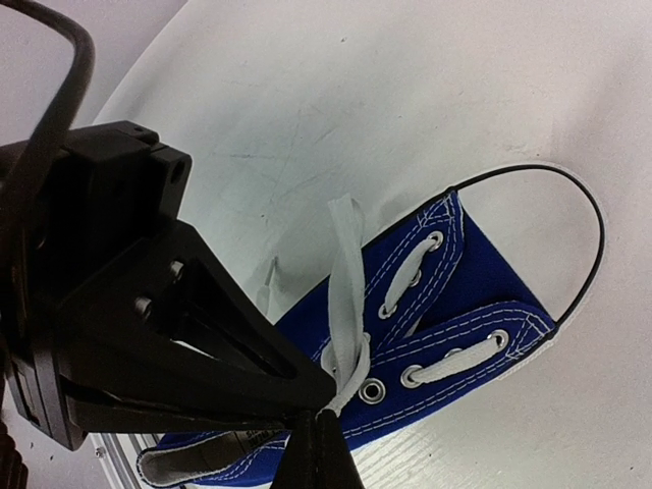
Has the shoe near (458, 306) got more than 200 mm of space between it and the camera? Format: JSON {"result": false}
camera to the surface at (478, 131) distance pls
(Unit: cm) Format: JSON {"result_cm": 17.9}
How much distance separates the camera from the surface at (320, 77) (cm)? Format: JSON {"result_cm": 24.3}
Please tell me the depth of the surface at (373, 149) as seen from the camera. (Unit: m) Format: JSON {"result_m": 0.208}
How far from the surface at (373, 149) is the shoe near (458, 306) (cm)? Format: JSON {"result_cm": 11.8}
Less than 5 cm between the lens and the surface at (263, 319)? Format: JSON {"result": false}
